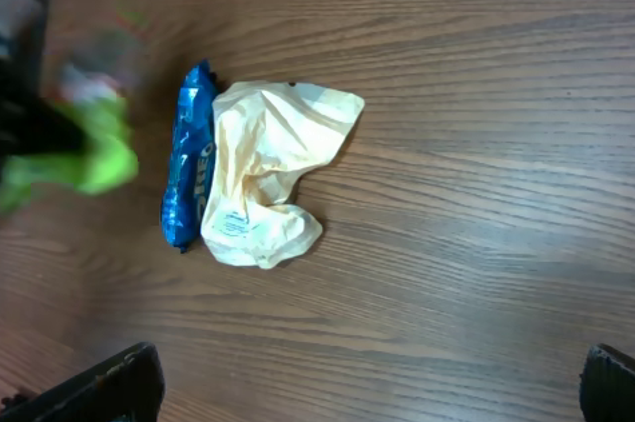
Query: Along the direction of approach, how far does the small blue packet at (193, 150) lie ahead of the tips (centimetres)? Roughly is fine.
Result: The small blue packet at (193, 150): 33 cm.
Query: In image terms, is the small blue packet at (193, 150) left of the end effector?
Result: Yes.
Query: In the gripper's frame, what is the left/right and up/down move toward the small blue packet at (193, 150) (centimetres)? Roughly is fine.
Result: You'd move 17 cm left and 5 cm down.
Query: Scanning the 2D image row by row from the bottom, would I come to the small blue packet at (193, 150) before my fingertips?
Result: No.
